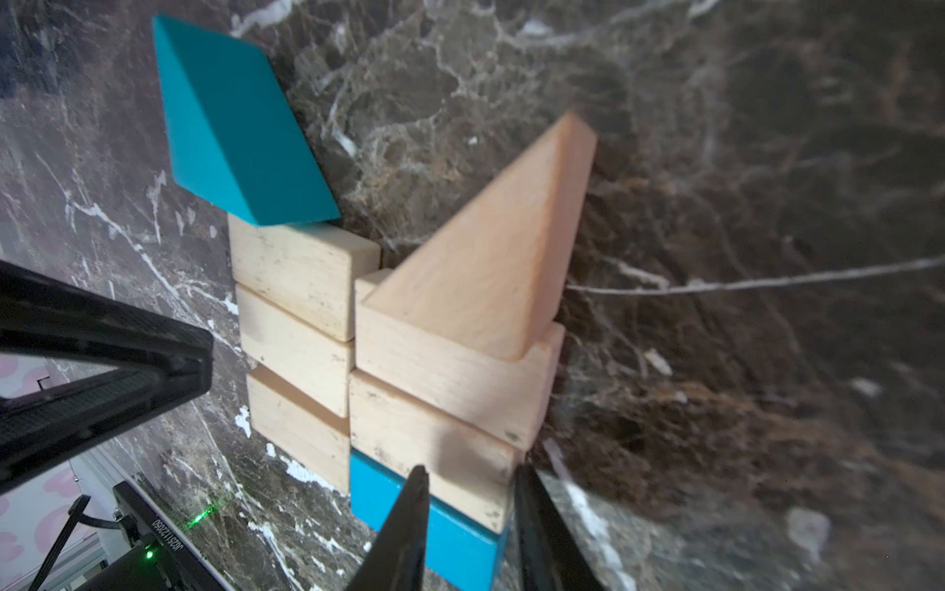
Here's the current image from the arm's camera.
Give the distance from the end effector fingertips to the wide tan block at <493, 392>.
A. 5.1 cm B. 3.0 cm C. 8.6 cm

B. 3.0 cm

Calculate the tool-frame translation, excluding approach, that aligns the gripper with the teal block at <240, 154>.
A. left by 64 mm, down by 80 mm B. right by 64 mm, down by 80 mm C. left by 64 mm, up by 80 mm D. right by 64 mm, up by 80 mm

C. left by 64 mm, up by 80 mm

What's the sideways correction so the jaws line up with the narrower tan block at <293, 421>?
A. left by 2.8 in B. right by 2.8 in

A. left by 2.8 in

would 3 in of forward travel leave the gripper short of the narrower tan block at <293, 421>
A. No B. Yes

A. No

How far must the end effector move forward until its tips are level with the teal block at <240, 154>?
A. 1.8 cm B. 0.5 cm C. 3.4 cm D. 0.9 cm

C. 3.4 cm

